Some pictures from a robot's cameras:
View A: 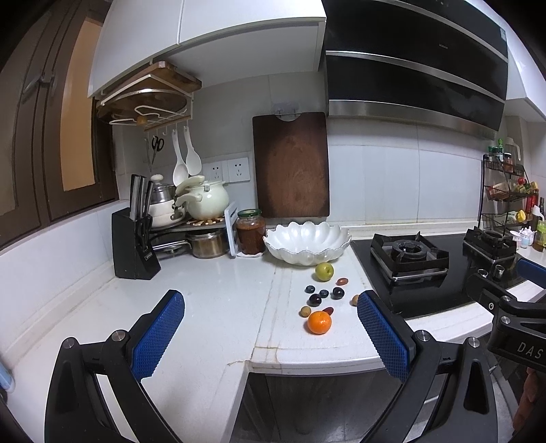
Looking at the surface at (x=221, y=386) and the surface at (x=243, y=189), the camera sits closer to the surface at (x=221, y=386).
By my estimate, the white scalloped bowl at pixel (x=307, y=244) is 0.751 meters from the camera.
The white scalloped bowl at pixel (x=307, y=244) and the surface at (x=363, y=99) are 0.546 meters apart.
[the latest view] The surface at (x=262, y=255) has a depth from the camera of 0.714 meters.
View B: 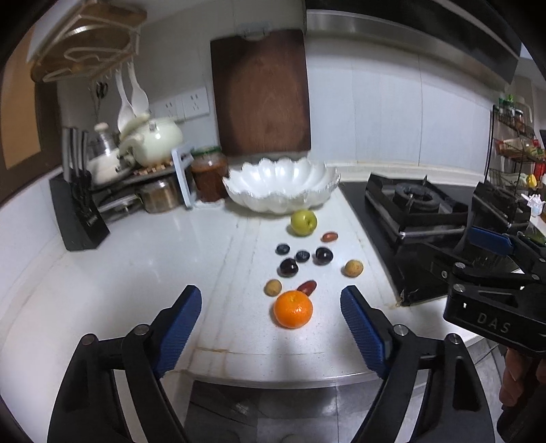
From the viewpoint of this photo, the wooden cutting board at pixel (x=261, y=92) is 0.489 meters away.
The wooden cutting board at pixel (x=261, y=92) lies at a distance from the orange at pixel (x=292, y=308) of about 0.547 meters.
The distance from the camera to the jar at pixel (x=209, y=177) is 0.503 meters.
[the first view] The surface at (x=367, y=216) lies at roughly 0.776 meters from the camera.
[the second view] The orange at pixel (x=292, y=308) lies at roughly 0.216 meters from the camera.
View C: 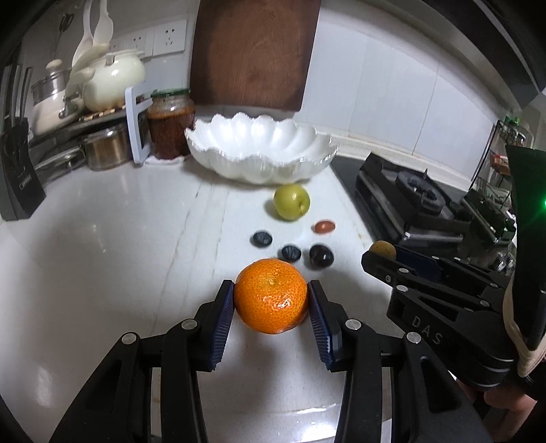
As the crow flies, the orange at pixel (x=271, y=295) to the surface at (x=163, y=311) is 0.127 meters.
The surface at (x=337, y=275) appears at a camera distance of 0.224 meters.
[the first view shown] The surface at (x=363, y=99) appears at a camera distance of 0.531 meters.
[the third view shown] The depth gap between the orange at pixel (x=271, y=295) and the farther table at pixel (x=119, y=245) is 0.111 meters.
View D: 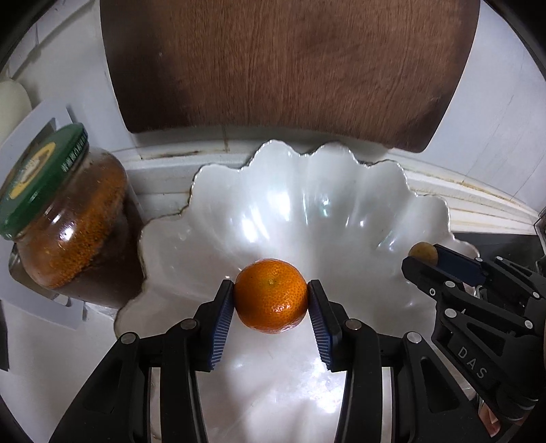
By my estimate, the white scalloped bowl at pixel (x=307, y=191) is 0.192 meters from the camera.
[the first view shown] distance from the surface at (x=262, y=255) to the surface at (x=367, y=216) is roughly 0.441 meters
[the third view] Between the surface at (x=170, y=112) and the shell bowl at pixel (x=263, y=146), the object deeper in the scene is the shell bowl at pixel (x=263, y=146).
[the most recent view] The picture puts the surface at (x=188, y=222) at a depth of 0.141 meters.
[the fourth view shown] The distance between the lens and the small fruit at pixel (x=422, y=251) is 0.125 meters.
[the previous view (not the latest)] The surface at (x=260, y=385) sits 0.133 meters from the camera.
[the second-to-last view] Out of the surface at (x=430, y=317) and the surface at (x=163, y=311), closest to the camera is the surface at (x=430, y=317).
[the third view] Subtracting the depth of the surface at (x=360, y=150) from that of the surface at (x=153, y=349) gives -0.468 meters.
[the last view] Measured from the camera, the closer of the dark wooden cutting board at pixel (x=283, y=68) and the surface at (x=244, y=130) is the dark wooden cutting board at pixel (x=283, y=68).
